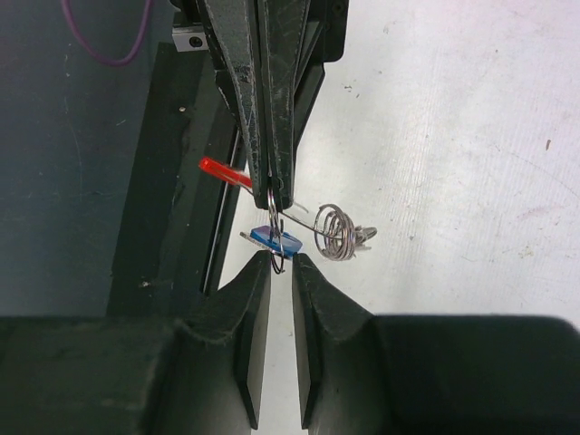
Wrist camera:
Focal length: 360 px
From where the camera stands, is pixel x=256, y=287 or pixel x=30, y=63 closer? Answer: pixel x=256, y=287
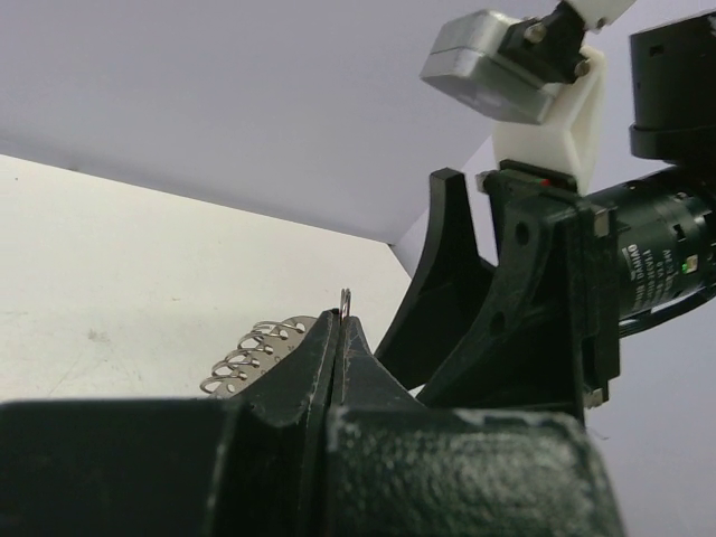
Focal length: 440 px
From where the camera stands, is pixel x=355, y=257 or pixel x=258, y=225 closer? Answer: pixel x=258, y=225
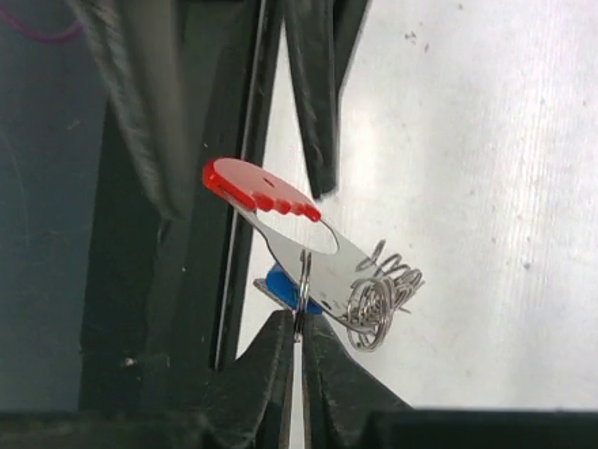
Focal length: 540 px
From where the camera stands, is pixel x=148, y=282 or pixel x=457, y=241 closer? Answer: pixel x=457, y=241
